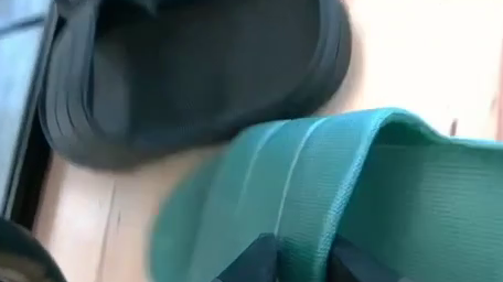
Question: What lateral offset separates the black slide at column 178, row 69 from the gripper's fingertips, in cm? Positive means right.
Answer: -6.4

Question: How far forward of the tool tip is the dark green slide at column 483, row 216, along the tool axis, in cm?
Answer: 0.6

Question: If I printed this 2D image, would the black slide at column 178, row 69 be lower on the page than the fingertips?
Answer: no

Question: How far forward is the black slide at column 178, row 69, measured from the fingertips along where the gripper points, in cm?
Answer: 12.6

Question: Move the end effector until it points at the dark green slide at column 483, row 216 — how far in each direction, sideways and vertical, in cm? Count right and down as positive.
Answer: (5.8, -0.9)

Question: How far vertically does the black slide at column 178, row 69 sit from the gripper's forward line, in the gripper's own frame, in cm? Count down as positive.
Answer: -4.9

